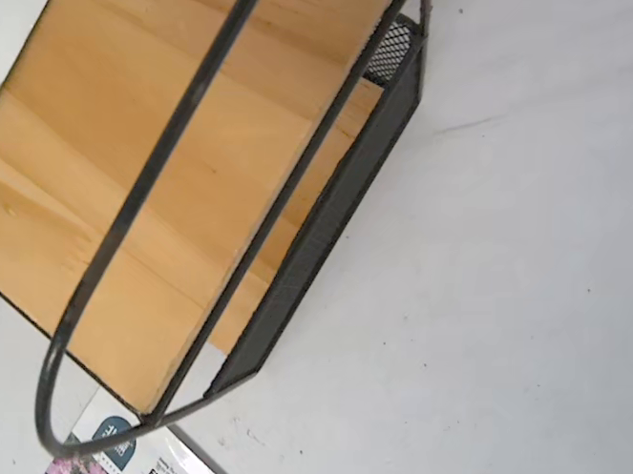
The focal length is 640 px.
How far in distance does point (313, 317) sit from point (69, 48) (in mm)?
198

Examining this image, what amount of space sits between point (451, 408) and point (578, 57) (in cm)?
16.7

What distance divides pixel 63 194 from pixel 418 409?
21.5 centimetres

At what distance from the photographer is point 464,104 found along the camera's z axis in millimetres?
351

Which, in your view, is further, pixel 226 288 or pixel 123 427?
pixel 123 427

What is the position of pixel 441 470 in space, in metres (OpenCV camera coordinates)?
(0.054, 0.103, 0.341)

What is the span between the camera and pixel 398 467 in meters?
0.344

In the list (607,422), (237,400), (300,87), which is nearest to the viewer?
(300,87)

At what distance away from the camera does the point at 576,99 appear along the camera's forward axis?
0.345m

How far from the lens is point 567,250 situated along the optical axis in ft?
1.117

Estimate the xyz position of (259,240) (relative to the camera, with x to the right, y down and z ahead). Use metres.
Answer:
(-0.018, 0.001, 0.195)

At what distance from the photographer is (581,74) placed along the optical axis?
34.5 centimetres

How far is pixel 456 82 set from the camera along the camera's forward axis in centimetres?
35.2

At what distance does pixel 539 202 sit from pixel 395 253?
0.068 m

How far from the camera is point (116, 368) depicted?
0.192 metres

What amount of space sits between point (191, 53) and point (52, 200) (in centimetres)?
6.3

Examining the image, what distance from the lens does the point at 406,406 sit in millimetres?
345

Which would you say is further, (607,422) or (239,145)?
(607,422)

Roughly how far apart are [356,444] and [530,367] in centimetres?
8.7

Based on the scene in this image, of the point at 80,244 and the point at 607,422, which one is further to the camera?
the point at 607,422

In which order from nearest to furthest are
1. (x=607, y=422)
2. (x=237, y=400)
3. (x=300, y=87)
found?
(x=300, y=87) < (x=607, y=422) < (x=237, y=400)

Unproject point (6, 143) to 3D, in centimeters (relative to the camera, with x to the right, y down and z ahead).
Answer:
(-10.6, -3.0, 20.2)

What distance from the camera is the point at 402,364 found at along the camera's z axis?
0.347m
